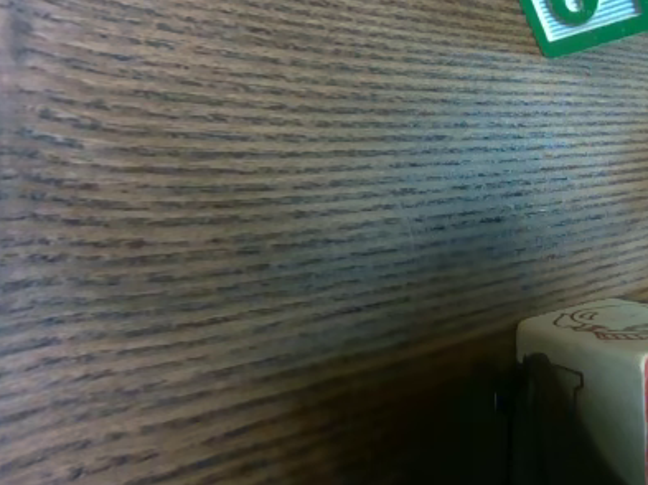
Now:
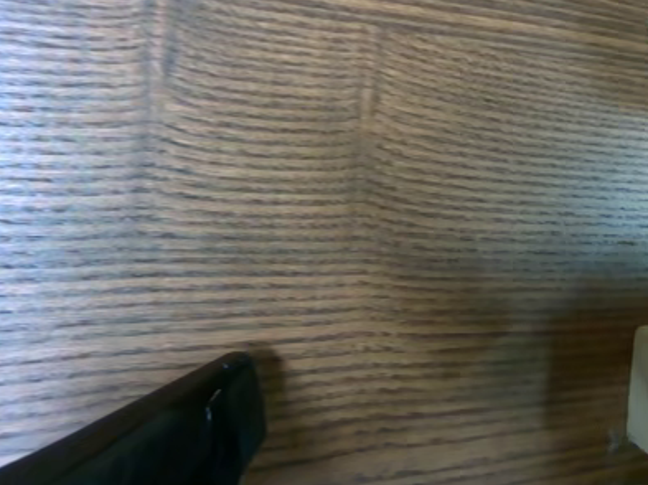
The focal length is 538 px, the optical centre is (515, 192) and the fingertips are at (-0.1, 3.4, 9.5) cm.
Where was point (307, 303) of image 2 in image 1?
out of view
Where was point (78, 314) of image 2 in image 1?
out of view
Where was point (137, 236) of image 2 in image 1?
out of view
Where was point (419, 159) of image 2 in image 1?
[136, 131]
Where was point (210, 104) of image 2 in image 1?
out of view
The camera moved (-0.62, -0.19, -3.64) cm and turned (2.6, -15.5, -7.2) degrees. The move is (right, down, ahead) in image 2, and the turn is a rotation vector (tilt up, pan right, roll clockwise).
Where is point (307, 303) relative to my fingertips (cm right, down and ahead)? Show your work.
In image 1: out of view, so can't triangulate
Depth ≈ 10.3 cm
Right of the camera = (x - centre x) × depth / focal length = (307 - 515) × 10.3 / 538 = -4.0 cm
Down from the camera = (y - centre y) × depth / focal length = (303 - 192) × 10.3 / 538 = 2.1 cm
Offset = (right, down, depth) - fingertips = (-4.0, 2.1, 10.3) - (-0.1, 3.4, 9.5) = (-3.9, -1.3, 0.8) cm
Would the fingertips close on that exact spot? maybe
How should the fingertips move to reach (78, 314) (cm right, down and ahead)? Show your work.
In image 1: out of view, so can't triangulate
Depth ≈ 8.7 cm
Right of the camera = (x - centre x) × depth / focal length = (78 - 515) × 8.7 / 538 = -7.1 cm
Down from the camera = (y - centre y) × depth / focal length = (314 - 192) × 8.7 / 538 = 2.0 cm
Offset = (right, down, depth) - fingertips = (-7.1, 2.0, 8.7) - (-0.1, 3.4, 9.5) = (-7.0, -1.4, -0.8) cm
Would the fingertips close on that exact spot? no
